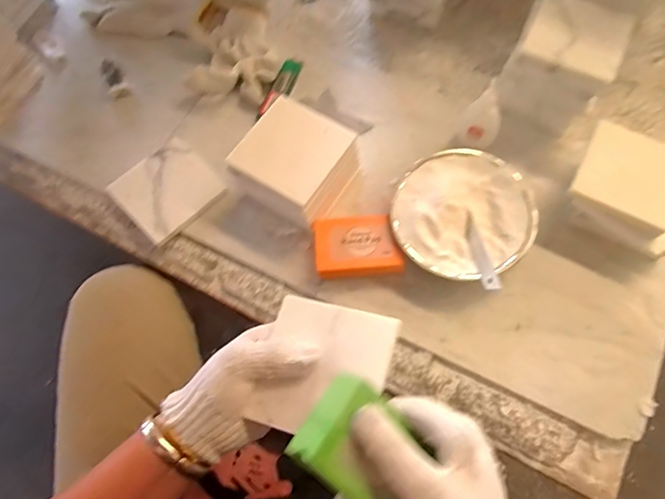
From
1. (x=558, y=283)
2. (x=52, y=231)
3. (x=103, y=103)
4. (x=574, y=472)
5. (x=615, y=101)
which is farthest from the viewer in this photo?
(x=52, y=231)

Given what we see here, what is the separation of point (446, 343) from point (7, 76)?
2.082 ft

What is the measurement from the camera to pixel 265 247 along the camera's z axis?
532 mm

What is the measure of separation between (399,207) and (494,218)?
0.105 metres

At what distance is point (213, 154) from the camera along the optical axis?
582 millimetres

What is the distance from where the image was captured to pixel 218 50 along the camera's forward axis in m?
0.625

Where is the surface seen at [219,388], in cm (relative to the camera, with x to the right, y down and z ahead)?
(-8.2, 10.2, 35.0)

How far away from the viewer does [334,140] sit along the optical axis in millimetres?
495

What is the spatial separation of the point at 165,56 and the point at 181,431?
0.498 m

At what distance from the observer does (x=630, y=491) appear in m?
1.105

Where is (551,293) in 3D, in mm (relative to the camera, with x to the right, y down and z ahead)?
(236, 48, 481)

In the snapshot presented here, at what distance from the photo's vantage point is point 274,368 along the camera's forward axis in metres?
0.352

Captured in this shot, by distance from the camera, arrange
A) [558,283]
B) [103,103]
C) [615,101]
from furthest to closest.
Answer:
[103,103] → [615,101] → [558,283]

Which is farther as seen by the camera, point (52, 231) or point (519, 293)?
point (52, 231)

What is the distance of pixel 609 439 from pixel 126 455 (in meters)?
0.432

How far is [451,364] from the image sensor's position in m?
0.470

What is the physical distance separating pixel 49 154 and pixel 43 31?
0.209 metres

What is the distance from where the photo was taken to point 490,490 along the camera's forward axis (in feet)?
0.926

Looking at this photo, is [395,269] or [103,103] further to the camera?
[103,103]

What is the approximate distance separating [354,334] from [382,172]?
9.86 inches

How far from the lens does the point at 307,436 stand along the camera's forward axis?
285 mm

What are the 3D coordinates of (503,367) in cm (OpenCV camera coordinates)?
(17.5, 12.0, 46.1)

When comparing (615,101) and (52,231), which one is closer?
(615,101)
